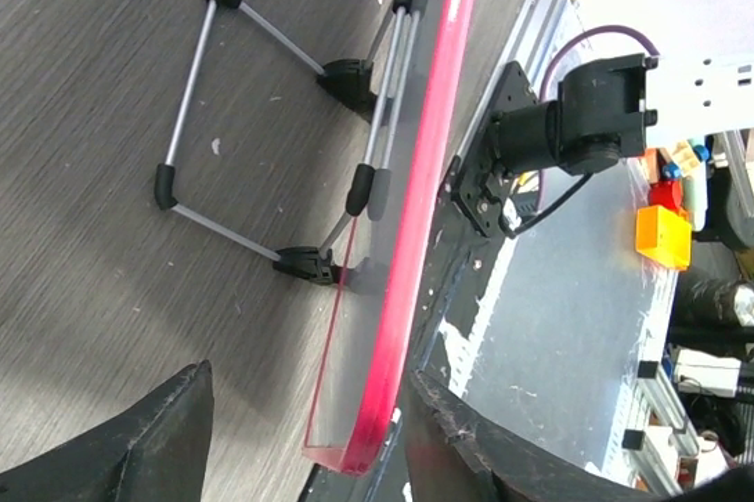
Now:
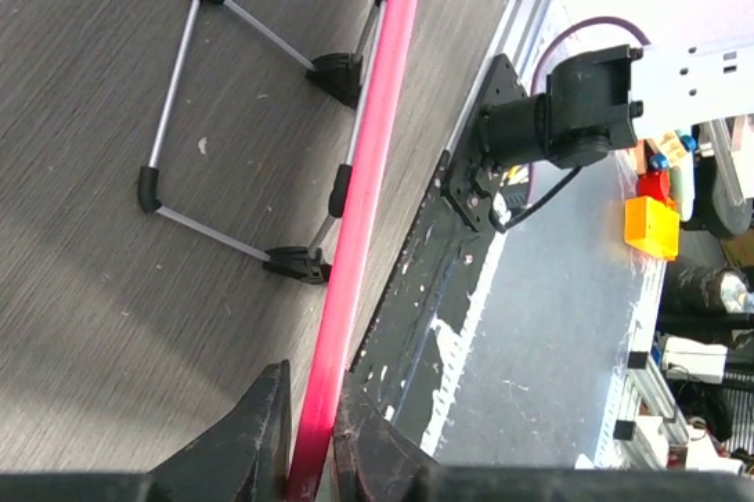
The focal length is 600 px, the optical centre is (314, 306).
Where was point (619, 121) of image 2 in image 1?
[632, 128]
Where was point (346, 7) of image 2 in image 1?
[360, 13]
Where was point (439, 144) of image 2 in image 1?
[450, 149]
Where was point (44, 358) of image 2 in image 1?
[57, 351]
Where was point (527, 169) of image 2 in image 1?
[538, 176]
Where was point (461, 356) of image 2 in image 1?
[469, 360]
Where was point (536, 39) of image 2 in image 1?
[548, 47]
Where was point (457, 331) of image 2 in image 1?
[465, 335]
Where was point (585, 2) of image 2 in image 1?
[599, 11]
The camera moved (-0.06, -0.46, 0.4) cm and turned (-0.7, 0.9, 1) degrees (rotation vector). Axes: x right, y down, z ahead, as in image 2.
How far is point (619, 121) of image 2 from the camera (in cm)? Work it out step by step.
Match in image 1: (632, 128)
Lens distortion: small
With the camera's turn undone = (632, 128) rotated by (0.7, -0.9, -1) degrees = (618, 116)
Disparity in y = 116 - 121 = -5 px, too small to triangulate
Depth by eye ~ 48.2 cm
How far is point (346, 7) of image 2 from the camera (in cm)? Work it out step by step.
Match in image 1: (360, 13)
Lens distortion: small
With the camera's turn undone = (360, 13) rotated by (0.7, -0.9, -1) degrees = (346, 3)
Disparity in y = 3 - 7 = -4 px, too small to triangulate
Depth by eye ~ 47.0 cm
